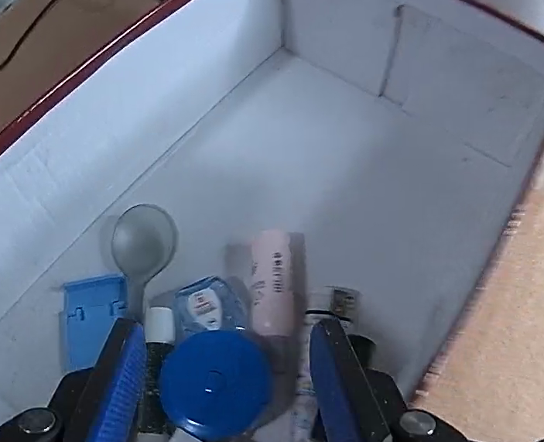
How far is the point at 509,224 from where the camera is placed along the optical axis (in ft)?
0.506

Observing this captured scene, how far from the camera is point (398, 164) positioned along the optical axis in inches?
11.42

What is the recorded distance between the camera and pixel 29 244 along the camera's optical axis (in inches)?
9.02

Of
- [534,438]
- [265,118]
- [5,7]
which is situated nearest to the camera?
[534,438]

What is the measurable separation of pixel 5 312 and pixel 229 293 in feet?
0.429

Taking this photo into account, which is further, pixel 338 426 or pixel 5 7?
pixel 5 7

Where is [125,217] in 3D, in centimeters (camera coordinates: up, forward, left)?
(0.2, 25.6, 8.1)

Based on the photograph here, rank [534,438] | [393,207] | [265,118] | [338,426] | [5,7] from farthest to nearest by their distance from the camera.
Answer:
[5,7]
[265,118]
[393,207]
[534,438]
[338,426]

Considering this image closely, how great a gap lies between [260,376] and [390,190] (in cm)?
14.0

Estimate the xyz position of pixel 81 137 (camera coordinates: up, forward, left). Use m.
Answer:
(0.041, 0.219, 0.093)

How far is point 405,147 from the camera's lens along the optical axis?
0.296 m

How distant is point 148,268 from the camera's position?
25.1 cm

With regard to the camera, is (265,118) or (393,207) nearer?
(393,207)

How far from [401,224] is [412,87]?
9.2 centimetres

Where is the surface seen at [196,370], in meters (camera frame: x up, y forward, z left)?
(-0.067, 0.204, 0.033)

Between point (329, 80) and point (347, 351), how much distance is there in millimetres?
258

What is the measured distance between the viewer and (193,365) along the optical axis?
204 mm

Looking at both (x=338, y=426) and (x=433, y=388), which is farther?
(x=433, y=388)

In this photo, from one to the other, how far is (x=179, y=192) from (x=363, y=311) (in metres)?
0.126

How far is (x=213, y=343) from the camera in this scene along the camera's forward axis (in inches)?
8.25

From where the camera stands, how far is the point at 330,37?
0.304 m

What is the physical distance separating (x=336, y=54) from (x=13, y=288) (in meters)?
0.253

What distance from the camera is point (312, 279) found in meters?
0.253
